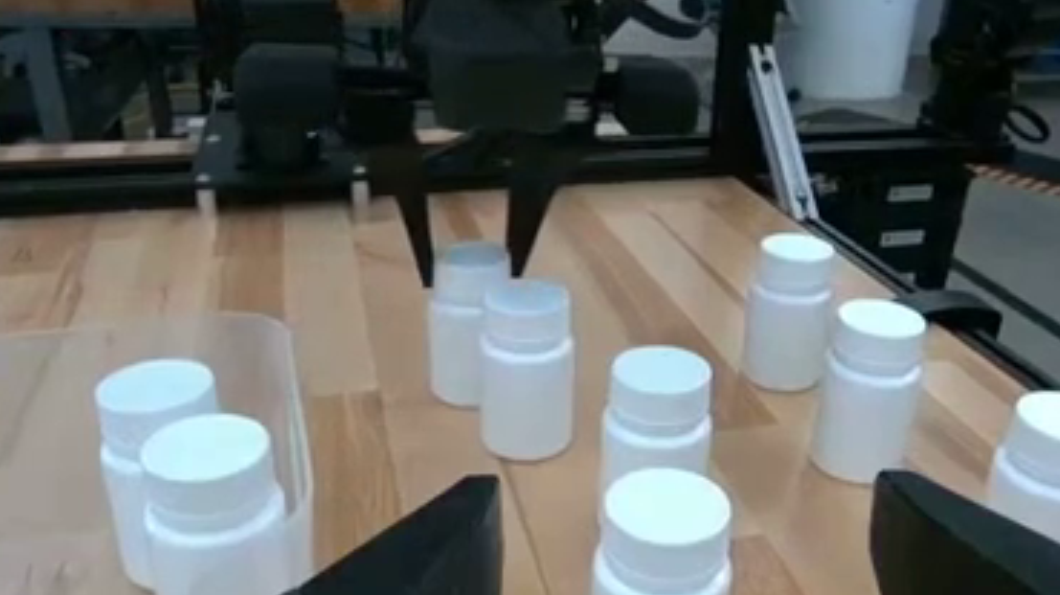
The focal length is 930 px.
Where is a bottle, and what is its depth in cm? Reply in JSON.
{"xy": [871, 377], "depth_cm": 37.3}
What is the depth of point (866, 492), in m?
0.390
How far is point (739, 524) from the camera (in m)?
0.366
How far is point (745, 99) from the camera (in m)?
0.763
